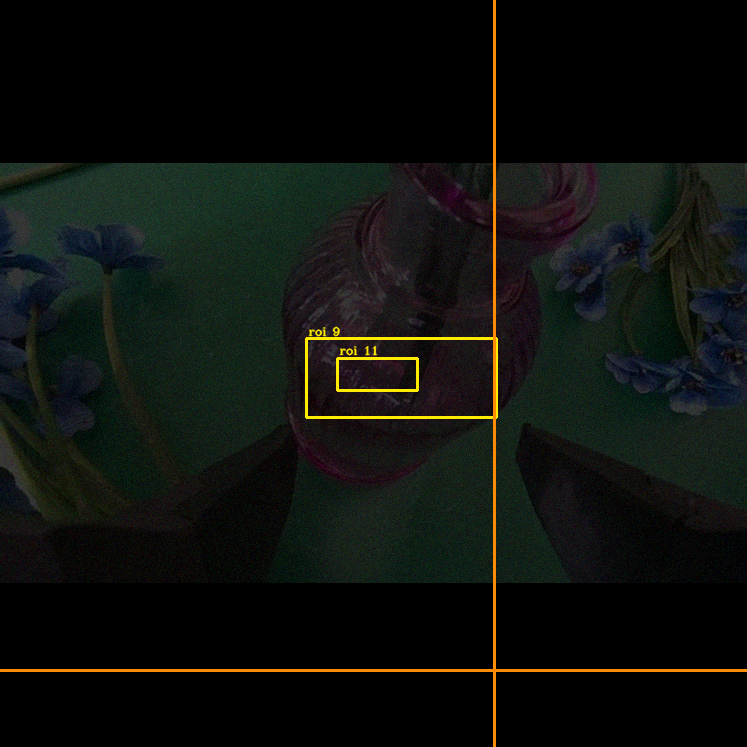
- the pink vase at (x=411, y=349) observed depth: 7.6 cm
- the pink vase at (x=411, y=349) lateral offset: left 0.3 cm
